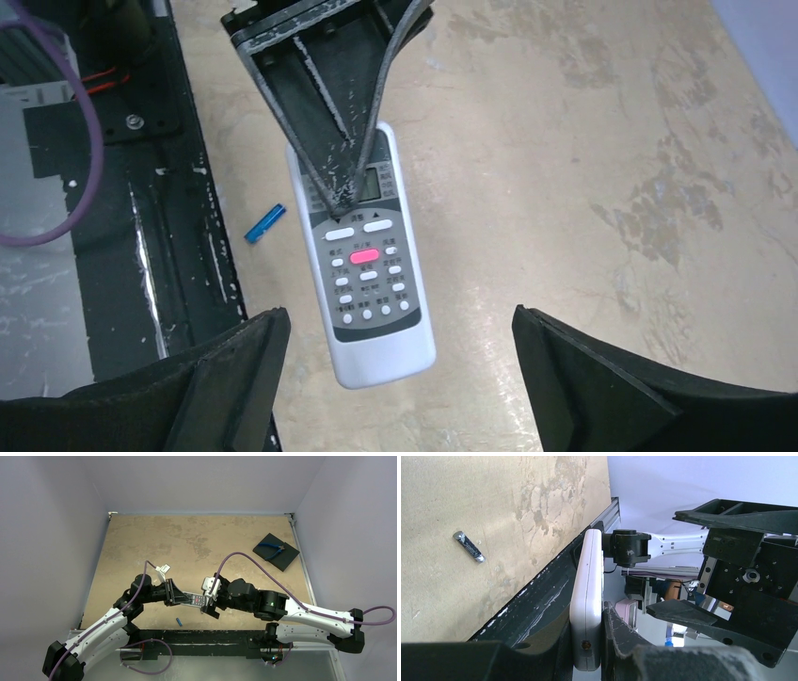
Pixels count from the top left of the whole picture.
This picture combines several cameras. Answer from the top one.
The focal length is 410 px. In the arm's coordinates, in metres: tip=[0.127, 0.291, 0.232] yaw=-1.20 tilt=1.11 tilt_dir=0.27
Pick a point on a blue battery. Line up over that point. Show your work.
Blue battery: at (265, 224)
Going straight down, the gripper lands at: (379, 317)
Offset right in the picture ≈ -0.081 m
Offset up in the picture ≈ 0.093 m
Picture right, in the arm's axes = (cos(yaw), sin(yaw)) = (cos(-1.20), sin(-1.20)) = (0.362, -0.932)
Picture up, in the arm's axes = (-sin(yaw), cos(yaw)) = (0.932, 0.362)
Move = offset right × picture right + offset up × picture up = -0.081 × (0.362, -0.932) + 0.093 × (0.932, 0.362) = (0.057, 0.109) m
Goal = tip + move = (0.127, 0.291) + (0.057, 0.109) = (0.184, 0.400) m
Distance to move = √(0.057² + 0.109²) = 0.123 m
Already lined up (within 0.02 m)? 0.123 ≥ 0.02, so no
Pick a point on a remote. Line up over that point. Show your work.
Remote: at (372, 282)
Going straight down, the gripper lands at: (379, 317)
Offset right in the picture ≈ -0.004 m
Offset up in the picture ≈ 0.017 m
Picture right, in the arm's axes = (cos(yaw), sin(yaw)) = (cos(-1.20), sin(-1.20)) = (0.362, -0.932)
Picture up, in the arm's axes = (-sin(yaw), cos(yaw)) = (0.932, 0.362)
Move = offset right × picture right + offset up × picture up = -0.004 × (0.362, -0.932) + 0.017 × (0.932, 0.362) = (0.014, 0.010) m
Goal = tip + move = (0.127, 0.291) + (0.014, 0.010) = (0.141, 0.301) m
Distance to move = √(0.014² + 0.010²) = 0.017 m
Already lined up (within 0.02 m)? 0.017 < 0.02, so yes
